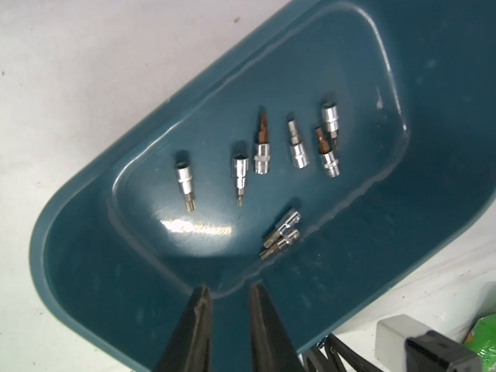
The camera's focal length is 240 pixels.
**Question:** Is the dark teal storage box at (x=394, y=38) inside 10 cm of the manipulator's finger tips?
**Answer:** no

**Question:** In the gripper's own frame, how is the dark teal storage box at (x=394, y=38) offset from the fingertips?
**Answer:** right: 11.6 cm, up: 8.3 cm, forward: 10.9 cm

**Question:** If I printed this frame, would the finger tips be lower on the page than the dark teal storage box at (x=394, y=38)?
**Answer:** yes

